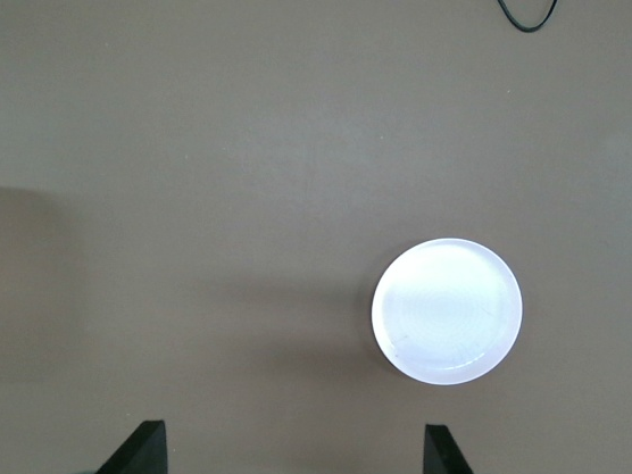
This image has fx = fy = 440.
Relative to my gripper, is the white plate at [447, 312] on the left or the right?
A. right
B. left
A. right
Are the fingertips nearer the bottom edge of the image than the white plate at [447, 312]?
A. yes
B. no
A. yes
